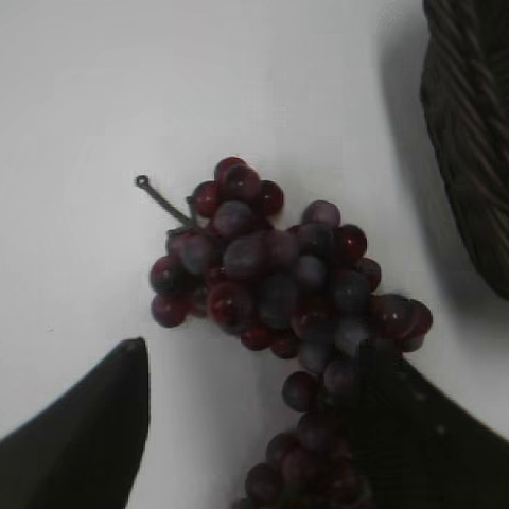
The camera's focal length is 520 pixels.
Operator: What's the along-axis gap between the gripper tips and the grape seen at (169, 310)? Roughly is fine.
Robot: 10cm along the approach axis.
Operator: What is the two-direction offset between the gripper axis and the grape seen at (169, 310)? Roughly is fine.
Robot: It's 3cm to the left and 3cm down.
